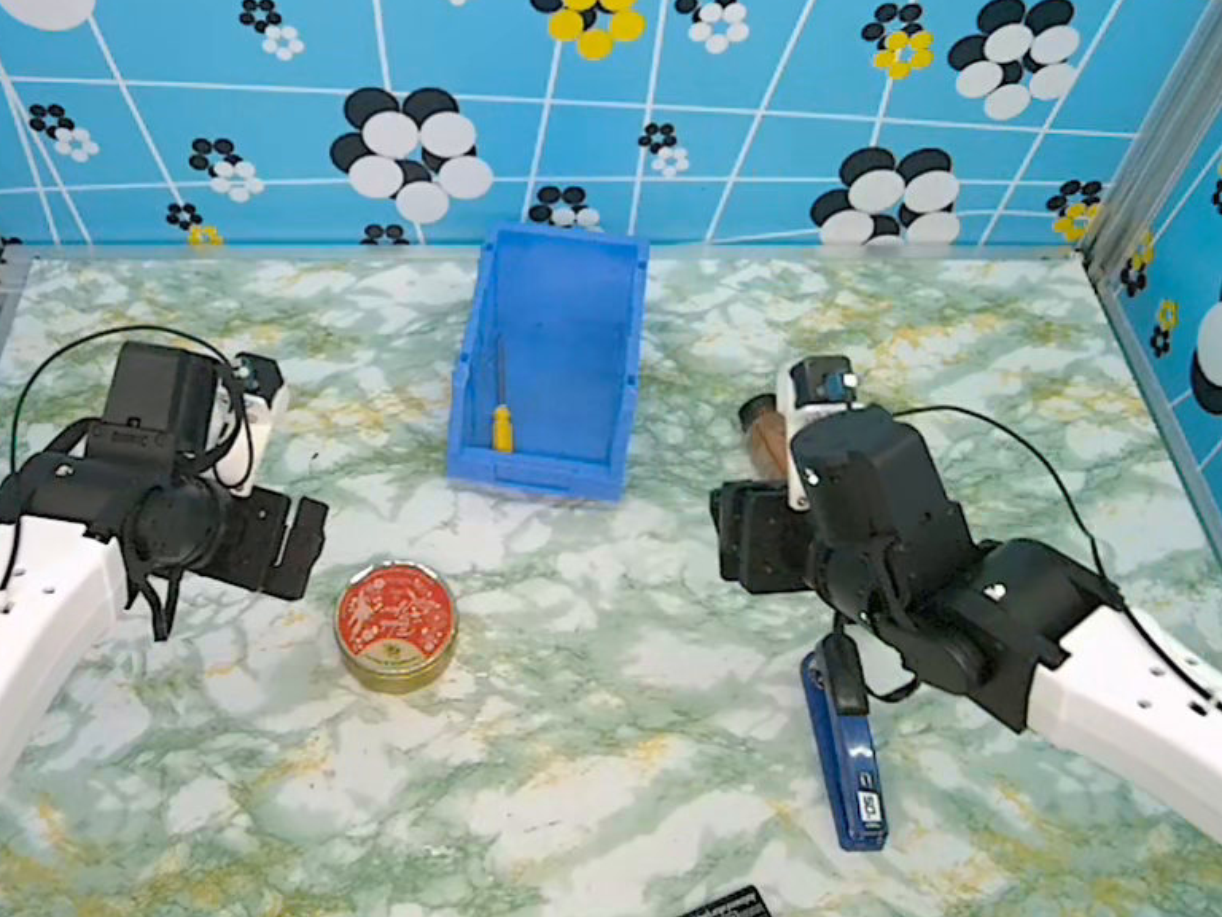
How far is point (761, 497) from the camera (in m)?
0.719
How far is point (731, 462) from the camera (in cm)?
105.9
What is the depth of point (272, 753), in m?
0.893
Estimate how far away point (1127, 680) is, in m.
0.516
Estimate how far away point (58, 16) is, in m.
1.058
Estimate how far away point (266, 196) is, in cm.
121.7
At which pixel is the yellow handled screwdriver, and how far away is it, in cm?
(505, 429), 106.3 cm
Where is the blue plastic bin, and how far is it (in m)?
(554, 344), 1.165 m
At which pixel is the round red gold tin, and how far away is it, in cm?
(396, 623), 92.0 cm
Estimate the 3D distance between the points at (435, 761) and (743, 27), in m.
0.687
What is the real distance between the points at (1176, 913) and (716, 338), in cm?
58.7
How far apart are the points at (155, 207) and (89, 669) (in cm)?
49.9
